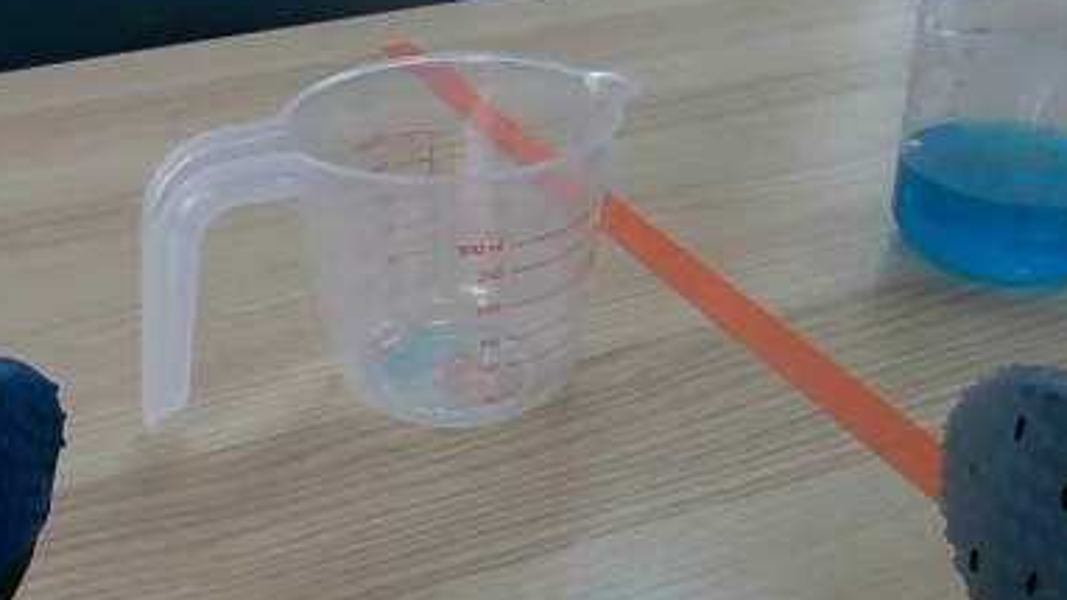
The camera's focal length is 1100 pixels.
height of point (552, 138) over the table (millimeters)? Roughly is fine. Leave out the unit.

70

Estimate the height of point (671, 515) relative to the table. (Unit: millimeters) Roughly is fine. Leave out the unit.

0

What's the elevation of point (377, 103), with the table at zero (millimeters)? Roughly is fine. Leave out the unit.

81

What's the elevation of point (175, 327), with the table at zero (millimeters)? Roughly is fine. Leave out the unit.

36

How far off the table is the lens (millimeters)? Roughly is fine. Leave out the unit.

188

